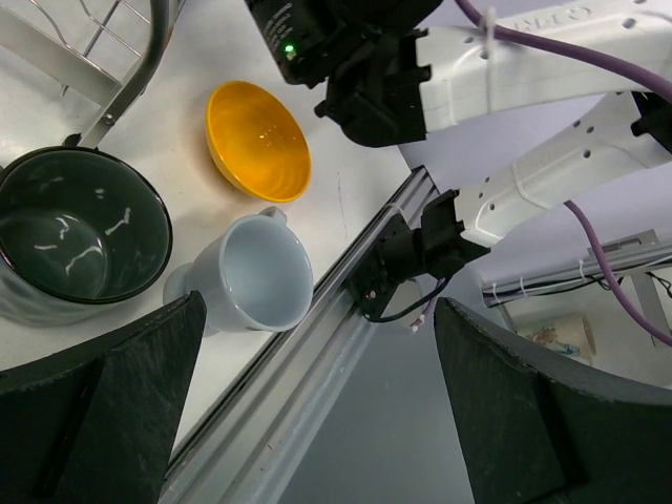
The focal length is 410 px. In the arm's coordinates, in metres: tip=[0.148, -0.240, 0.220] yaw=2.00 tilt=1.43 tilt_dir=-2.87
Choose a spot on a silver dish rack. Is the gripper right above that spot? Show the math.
Silver dish rack: at (66, 57)
Going straight down, the gripper lands at: (93, 374)
Error right in the image: about -0.088 m
Error up in the image: about 0.177 m
Image right, in the arm's axes = (cos(yaw), sin(yaw)) = (cos(2.00), sin(2.00)) = (-0.416, 0.909)
Image up, in the arm's axes = (-sin(yaw), cos(yaw)) = (-0.909, -0.416)
Move = error right * image right + error up * image up = -0.088 * (-0.416, 0.909) + 0.177 * (-0.909, -0.416) = (-0.124, -0.154) m
New position = tip + move = (0.148, -0.240) + (-0.124, -0.154) = (0.024, -0.394) m
Length of the move = sqrt((-0.124)^2 + (-0.154)^2) = 0.198 m
Lined up (within 0.02 m)? 0.198 >= 0.02, so no
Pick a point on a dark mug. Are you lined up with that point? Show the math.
Dark mug: at (87, 230)
Going straight down, the gripper lands at: (93, 374)
Error right in the image: about -0.035 m
Error up in the image: about 0.092 m
Image right, in the arm's axes = (cos(yaw), sin(yaw)) = (cos(2.00), sin(2.00)) = (-0.416, 0.909)
Image up, in the arm's axes = (-sin(yaw), cos(yaw)) = (-0.909, -0.416)
Move = error right * image right + error up * image up = -0.035 * (-0.416, 0.909) + 0.092 * (-0.909, -0.416) = (-0.069, -0.070) m
New position = tip + move = (0.148, -0.240) + (-0.069, -0.070) = (0.079, -0.310) m
Length of the move = sqrt((-0.069)^2 + (-0.070)^2) = 0.098 m
Lined up (within 0.02 m)? 0.098 >= 0.02, so no
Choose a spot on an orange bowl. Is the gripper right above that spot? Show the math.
Orange bowl: at (257, 146)
Going straight down, the gripper lands at: (93, 374)
Error right in the image: about 0.090 m
Error up in the image: about 0.248 m
Image right, in the arm's axes = (cos(yaw), sin(yaw)) = (cos(2.00), sin(2.00)) = (-0.416, 0.909)
Image up, in the arm's axes = (-sin(yaw), cos(yaw)) = (-0.909, -0.416)
Move = error right * image right + error up * image up = 0.090 * (-0.416, 0.909) + 0.248 * (-0.909, -0.416) = (-0.263, -0.021) m
New position = tip + move = (0.148, -0.240) + (-0.263, -0.021) = (-0.115, -0.261) m
Length of the move = sqrt((-0.263)^2 + (-0.021)^2) = 0.264 m
Lined up (within 0.02 m)? 0.264 >= 0.02, so no
